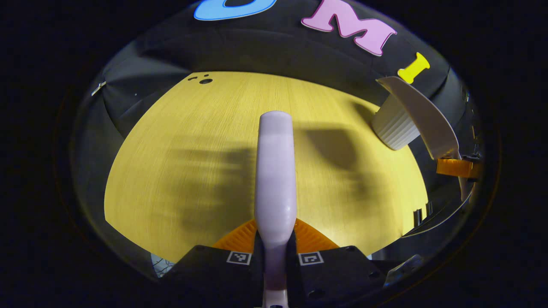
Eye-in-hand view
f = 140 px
What's the depth of pixel (x=333, y=237) in this frame? Tell me briefly.
Answer: Roughly 200 millimetres from the viewpoint.
What's the length of the vector from pixel (x=282, y=144) to pixel (x=352, y=71)? Tell me briefly.
Answer: About 658 millimetres.
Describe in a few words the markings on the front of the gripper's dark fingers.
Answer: Black-and-white square tags
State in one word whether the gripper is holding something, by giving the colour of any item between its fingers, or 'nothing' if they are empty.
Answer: White
Find the distance between pixel (x=302, y=72) and the camera. Tell me briefly.
Answer: The depth is 501 millimetres.
Of the two, the desk at (x=180, y=162) and the spot at (x=275, y=171), which is closest to the camera? Tell me briefly.
Answer: The spot at (x=275, y=171) sits closer.
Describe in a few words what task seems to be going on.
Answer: Moving a pale, elongated object over a table
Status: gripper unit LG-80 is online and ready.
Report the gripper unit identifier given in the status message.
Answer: The gripper unit identifier is LG-80.
